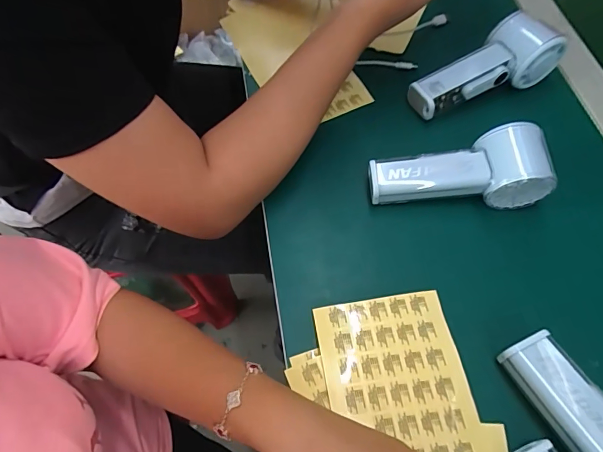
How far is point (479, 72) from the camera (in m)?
0.401
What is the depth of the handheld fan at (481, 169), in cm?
36.9
